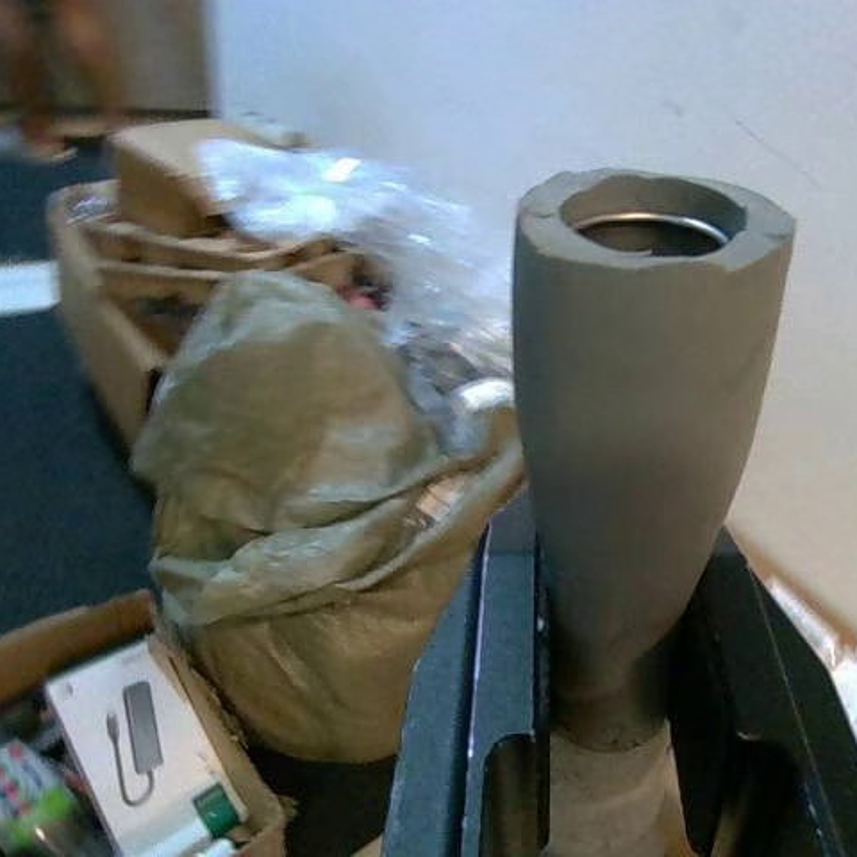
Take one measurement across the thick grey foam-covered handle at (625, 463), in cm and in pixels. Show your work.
Real span ~ 6.5 cm
Endpoints: (590, 746), (661, 178)
Span in the image = sqrt((661 - 590)**2 + (746 - 178)**2) = 572 px
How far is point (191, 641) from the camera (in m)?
0.75
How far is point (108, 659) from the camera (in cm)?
72.8
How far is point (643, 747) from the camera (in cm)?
9.1
